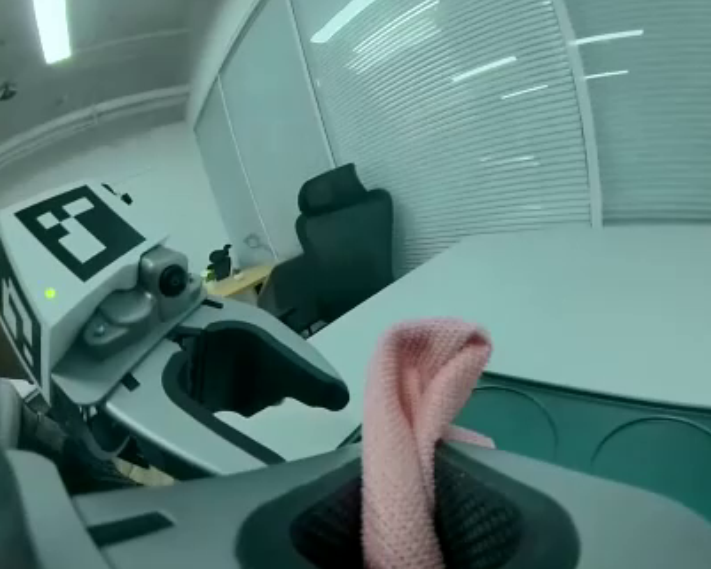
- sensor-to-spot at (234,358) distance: 17 centimetres.
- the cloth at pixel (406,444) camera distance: 7 centimetres.
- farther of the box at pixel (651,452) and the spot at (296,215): The spot at (296,215).
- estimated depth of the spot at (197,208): 265 centimetres.
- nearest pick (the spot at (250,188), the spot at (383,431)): The spot at (383,431).
